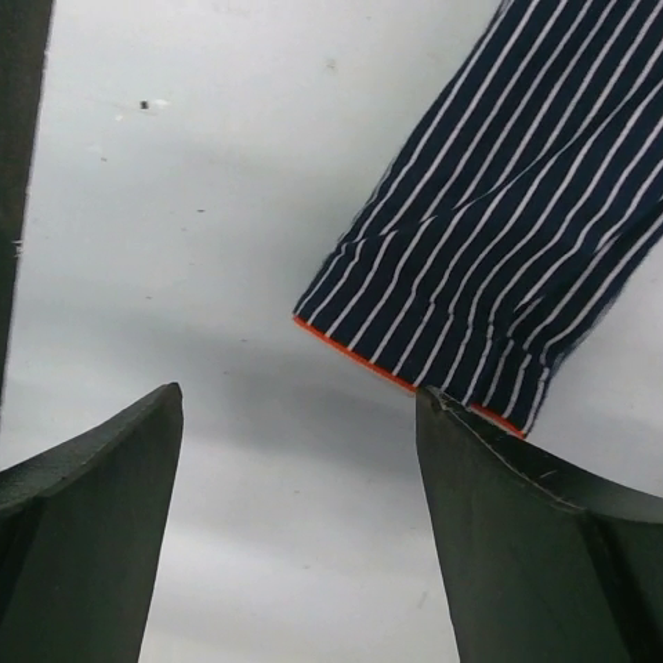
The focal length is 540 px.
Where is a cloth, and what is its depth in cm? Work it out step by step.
Pixel: (580, 127)
Opposite edges: (434, 104), (648, 251)
Span in the image = sqrt((648 - 434)**2 + (251 - 104)**2) = 260 px
True span ~ 8.3 cm
Distance from the camera = focal length * true span / span in the image = 540 * 8.3 / 260 = 17.2 cm
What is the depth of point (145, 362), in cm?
19.1
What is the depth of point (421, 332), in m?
0.175
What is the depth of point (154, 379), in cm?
19.3
